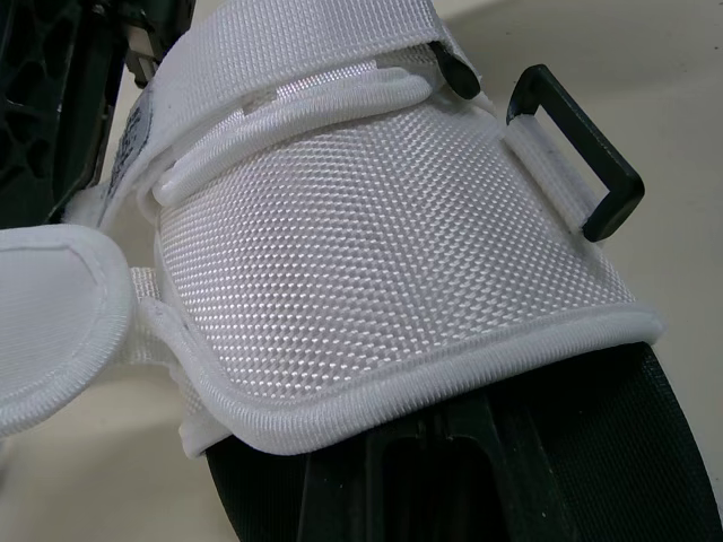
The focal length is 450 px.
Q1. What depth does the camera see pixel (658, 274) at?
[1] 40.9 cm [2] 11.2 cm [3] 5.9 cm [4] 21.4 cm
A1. 2

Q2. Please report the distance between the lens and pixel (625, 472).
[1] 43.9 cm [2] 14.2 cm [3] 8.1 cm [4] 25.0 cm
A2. 3

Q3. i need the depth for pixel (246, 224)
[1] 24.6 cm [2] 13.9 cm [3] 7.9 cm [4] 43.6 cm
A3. 3

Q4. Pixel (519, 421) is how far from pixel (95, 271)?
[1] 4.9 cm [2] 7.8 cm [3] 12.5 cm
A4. 2

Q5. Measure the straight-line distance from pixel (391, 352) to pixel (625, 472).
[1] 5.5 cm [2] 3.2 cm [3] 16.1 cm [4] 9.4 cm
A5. 1

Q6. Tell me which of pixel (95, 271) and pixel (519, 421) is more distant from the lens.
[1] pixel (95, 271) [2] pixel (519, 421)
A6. 1

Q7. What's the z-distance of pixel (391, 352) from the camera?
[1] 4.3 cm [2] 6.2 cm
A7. 2

